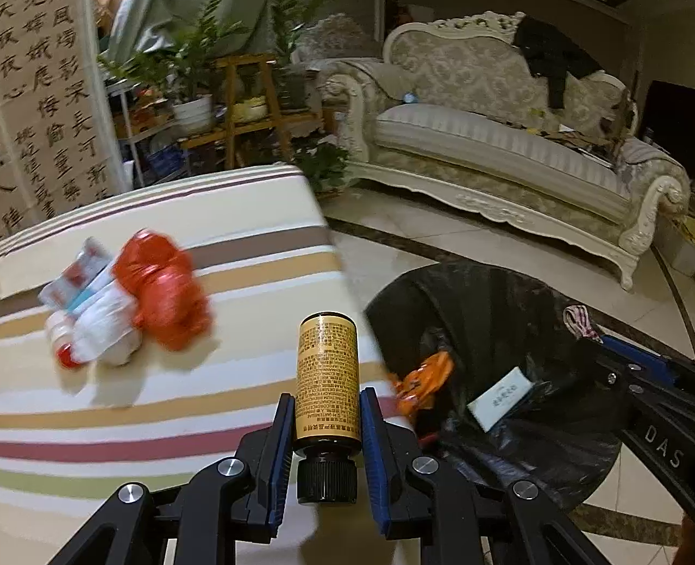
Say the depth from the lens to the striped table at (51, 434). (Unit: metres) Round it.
0.12 metres
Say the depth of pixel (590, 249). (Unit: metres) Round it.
1.27 metres
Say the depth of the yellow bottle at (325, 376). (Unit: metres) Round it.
0.11 metres
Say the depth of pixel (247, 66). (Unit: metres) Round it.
1.00 metres
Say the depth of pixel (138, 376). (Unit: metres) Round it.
0.15 metres
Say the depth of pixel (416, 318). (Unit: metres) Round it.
0.33 metres
